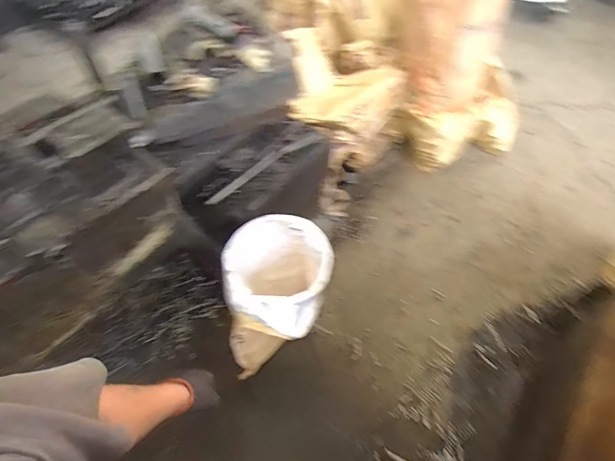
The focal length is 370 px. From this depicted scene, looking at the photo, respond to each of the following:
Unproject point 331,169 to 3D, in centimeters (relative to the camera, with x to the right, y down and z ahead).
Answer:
(10.6, -27.6, 168.0)

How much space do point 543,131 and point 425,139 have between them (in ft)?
2.194

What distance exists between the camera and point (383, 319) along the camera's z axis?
151.8 centimetres

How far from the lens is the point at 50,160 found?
0.741 metres

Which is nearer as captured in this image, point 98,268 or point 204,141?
point 98,268

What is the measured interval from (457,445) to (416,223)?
0.941 meters

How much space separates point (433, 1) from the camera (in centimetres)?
174.8

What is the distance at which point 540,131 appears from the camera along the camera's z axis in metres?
1.998

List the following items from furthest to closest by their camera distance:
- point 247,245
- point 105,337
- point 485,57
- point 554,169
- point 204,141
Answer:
point 554,169
point 485,57
point 105,337
point 247,245
point 204,141

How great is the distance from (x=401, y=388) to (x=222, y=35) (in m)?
1.317

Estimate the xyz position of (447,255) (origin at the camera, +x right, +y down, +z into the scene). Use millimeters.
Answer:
(654, 118, 1749)

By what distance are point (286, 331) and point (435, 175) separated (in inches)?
51.40

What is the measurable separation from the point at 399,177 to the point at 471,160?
0.396m

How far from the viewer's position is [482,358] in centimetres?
144.3

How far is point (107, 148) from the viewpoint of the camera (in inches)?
30.85

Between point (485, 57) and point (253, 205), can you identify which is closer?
point (253, 205)

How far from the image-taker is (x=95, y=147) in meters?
0.759

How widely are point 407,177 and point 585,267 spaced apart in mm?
934

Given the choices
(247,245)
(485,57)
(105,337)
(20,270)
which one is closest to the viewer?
(20,270)

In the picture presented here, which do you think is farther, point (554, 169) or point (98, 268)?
point (554, 169)

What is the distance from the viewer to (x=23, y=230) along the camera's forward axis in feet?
2.333

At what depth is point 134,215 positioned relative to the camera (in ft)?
2.703

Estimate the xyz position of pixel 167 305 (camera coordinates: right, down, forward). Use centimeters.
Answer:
(-55.9, 29.9, 149.1)
